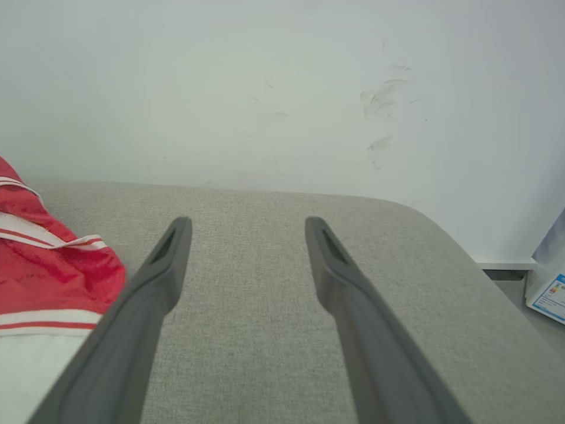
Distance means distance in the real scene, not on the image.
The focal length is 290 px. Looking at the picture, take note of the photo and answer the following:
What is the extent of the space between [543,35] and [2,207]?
82.3 cm

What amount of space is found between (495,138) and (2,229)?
31.44 inches

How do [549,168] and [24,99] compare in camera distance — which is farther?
[549,168]

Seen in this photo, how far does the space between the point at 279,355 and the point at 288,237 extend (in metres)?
0.14

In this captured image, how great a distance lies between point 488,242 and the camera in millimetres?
771

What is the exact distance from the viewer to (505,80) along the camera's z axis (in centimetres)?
56.2

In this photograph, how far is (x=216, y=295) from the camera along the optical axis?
23.8cm

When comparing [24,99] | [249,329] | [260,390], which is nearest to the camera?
[260,390]

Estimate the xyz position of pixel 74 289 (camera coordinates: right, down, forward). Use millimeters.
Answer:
(-168, 63, 213)

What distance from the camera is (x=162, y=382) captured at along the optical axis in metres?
0.17

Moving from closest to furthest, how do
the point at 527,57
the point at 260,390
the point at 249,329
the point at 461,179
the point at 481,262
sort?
the point at 260,390 < the point at 249,329 < the point at 527,57 < the point at 461,179 < the point at 481,262

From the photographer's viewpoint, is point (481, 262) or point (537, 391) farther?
point (481, 262)

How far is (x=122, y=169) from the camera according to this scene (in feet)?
1.88

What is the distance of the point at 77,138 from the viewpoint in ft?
1.73

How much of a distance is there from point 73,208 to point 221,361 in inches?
10.43

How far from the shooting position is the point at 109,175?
57.5 centimetres

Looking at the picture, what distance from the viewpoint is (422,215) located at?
43.4 centimetres

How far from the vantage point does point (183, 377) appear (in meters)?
0.18

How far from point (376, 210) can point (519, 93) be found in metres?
0.42

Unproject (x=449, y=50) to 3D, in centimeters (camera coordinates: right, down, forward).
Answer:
(28.7, -28.0, 52.4)

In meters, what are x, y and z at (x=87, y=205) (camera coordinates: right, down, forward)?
(-0.239, -0.008, 0.325)

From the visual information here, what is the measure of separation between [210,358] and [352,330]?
15.5cm
